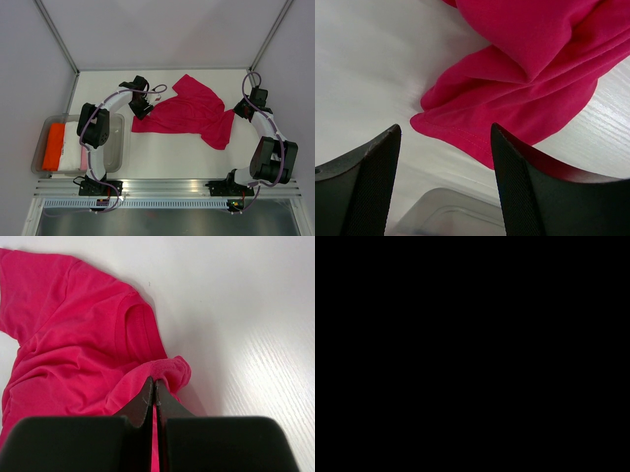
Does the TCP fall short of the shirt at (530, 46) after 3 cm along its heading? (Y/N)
N.
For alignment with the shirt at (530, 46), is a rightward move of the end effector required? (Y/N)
Y.
